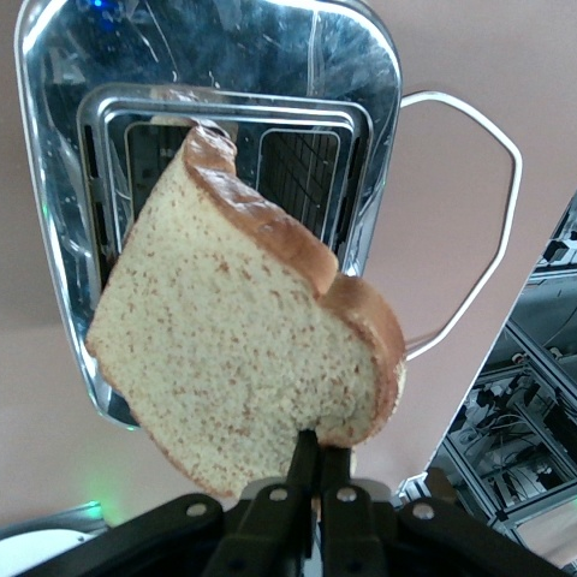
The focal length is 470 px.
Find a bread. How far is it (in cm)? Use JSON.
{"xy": [235, 361], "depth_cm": 15.1}
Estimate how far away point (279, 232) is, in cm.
13.8
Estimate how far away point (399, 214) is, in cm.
49.8
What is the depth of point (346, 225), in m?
0.25
